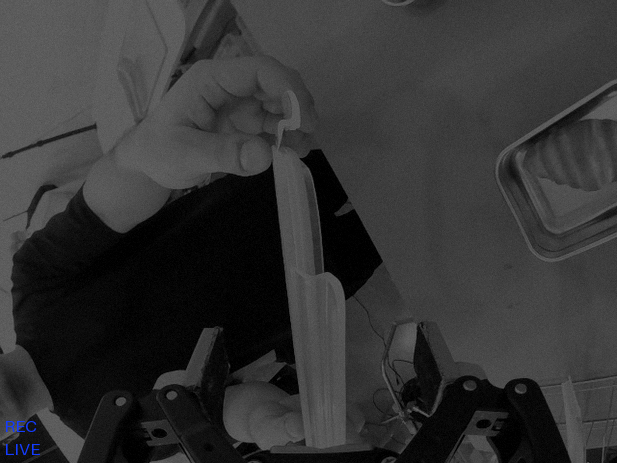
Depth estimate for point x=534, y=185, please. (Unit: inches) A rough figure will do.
13
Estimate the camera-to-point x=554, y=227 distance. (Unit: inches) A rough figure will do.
13
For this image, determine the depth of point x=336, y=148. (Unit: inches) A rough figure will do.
20
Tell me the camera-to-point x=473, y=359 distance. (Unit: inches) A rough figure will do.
19
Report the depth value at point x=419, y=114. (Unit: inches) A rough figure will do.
16
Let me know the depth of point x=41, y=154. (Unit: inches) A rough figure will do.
84
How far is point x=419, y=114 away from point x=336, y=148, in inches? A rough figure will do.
6
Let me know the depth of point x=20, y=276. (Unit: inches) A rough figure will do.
16
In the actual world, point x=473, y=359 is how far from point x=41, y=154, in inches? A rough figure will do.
118
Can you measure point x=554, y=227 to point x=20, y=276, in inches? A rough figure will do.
29
